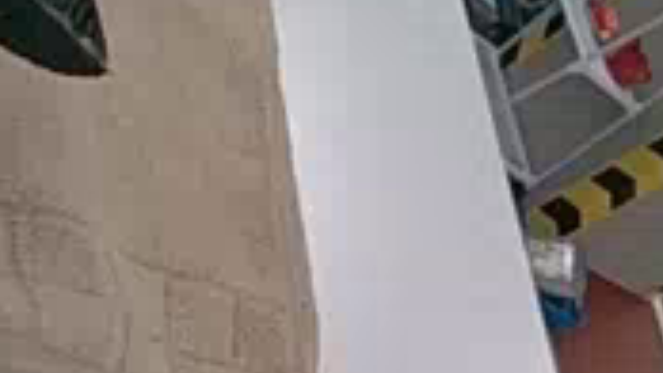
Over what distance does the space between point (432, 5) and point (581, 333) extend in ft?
6.77

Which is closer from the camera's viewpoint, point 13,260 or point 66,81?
point 13,260

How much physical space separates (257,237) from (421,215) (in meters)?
0.15

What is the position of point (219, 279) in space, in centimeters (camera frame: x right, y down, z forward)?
(-4.1, 3.6, 31.5)

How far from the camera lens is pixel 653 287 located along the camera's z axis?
9.261 feet

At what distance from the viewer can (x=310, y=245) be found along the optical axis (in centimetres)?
38.4

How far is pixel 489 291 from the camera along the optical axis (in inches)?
18.56

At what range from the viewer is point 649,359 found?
108.43 inches

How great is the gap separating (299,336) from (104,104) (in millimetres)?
113

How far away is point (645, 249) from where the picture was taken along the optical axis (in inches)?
101.89

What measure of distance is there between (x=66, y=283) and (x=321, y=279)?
5.50 inches

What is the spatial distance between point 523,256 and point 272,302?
0.24 metres

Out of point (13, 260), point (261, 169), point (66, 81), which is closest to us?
point (13, 260)

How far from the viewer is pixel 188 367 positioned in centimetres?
28.1

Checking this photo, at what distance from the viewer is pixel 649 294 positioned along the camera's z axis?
2865mm

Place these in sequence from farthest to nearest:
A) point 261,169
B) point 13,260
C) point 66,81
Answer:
point 261,169 > point 66,81 > point 13,260

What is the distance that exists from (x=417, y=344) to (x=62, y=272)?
0.19 metres

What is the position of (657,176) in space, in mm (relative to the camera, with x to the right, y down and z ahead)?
(908, -29, 2228)

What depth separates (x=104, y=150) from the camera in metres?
0.31

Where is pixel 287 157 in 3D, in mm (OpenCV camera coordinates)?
(-18, -12, 384)

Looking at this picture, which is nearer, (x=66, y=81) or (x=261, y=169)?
(x=66, y=81)

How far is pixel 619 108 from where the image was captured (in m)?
2.34
